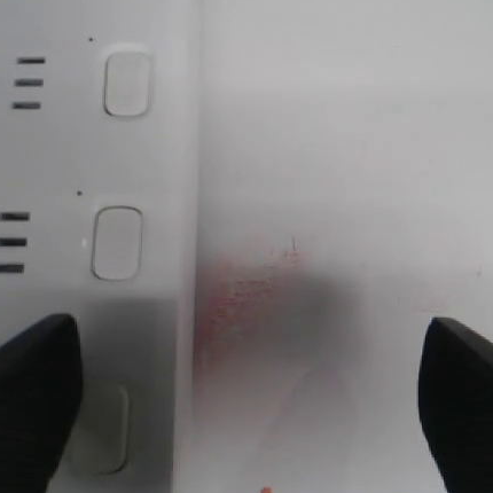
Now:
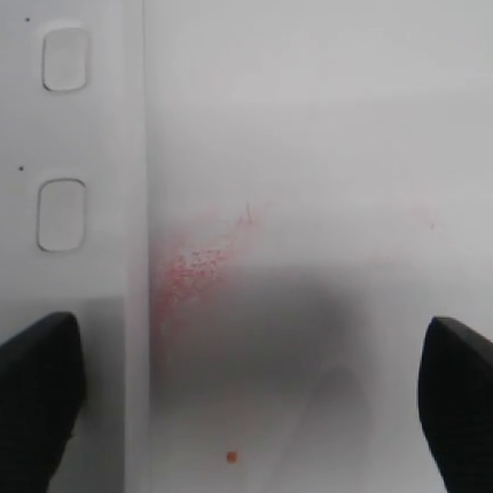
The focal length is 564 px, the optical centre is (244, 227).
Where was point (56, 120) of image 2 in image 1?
[116, 146]
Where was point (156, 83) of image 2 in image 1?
[207, 106]
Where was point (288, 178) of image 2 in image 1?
[335, 212]
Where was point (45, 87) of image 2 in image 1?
[106, 111]
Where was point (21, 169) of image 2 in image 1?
[79, 193]
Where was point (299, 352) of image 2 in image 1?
[338, 391]
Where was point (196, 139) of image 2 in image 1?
[245, 166]
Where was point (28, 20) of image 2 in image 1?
[91, 40]
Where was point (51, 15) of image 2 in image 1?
[114, 36]
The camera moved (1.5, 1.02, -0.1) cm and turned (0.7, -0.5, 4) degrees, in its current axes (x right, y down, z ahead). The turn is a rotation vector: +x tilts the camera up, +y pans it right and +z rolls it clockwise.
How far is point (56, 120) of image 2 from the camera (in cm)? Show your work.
Match in image 1: (116, 146)
Lens distortion: small
With the camera's turn undone = (116, 146) rotated by (-0.7, 0.5, -4) degrees = (116, 162)
Disparity in x = 116 - 56 = 60 px
Pixels from centre = 116 - 244 = -128 px
Depth = (focal length · move right - pixels from centre · move ahead) / disparity = (564 · 1.5 - (-128) · (-0.1)) / 60 = (846 - 12.8) / 60 = 833.2 / 60 = 13.9 cm
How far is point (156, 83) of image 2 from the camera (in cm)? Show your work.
Match in image 1: (207, 106)
Lens distortion: small
With the camera's turn undone = (207, 106) rotated by (-0.7, 0.5, -4) degrees = (204, 116)
Disparity in x = 204 - 156 = 48 px
Pixels from centre = 204 - 244 = -40 px
Depth = (focal length · move right - pixels from centre · move ahead) / disparity = (564 · 1.5 - (-40) · (-0.1)) / 48 = (846 - 4) / 48 = 842 / 48 = 17.5 cm
